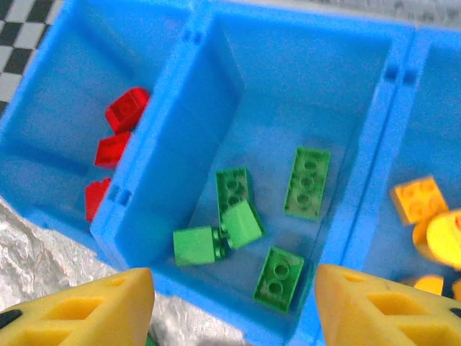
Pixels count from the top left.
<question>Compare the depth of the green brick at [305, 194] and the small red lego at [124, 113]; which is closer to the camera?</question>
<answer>The green brick</answer>
